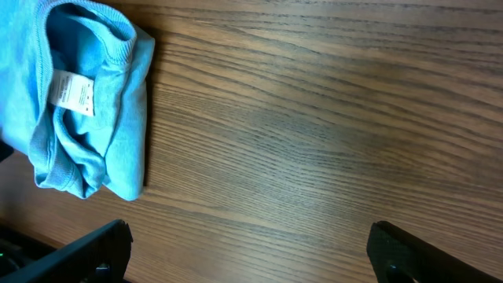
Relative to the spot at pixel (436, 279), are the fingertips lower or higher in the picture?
higher
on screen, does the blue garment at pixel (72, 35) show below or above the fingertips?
above
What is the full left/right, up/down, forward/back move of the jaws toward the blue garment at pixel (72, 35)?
12.3 centimeters to the left; 6.5 centimeters up; 11.6 centimeters forward
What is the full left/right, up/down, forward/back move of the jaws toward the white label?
13.0 centimeters to the left; 2.8 centimeters up; 11.0 centimeters forward
